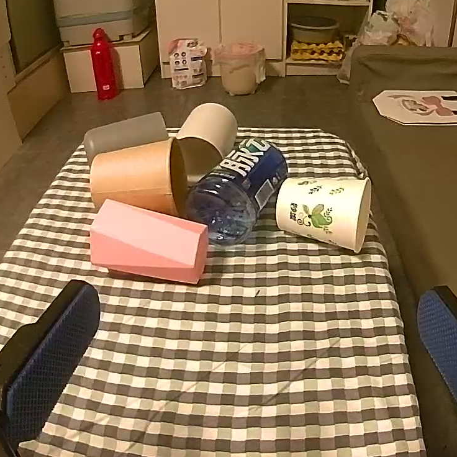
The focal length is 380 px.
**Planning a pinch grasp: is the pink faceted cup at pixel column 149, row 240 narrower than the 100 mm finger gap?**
Yes

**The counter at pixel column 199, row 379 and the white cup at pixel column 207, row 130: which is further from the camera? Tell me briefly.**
The white cup is further away.

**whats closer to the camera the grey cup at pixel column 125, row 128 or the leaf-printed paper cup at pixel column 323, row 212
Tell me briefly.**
The leaf-printed paper cup is closer to the camera.

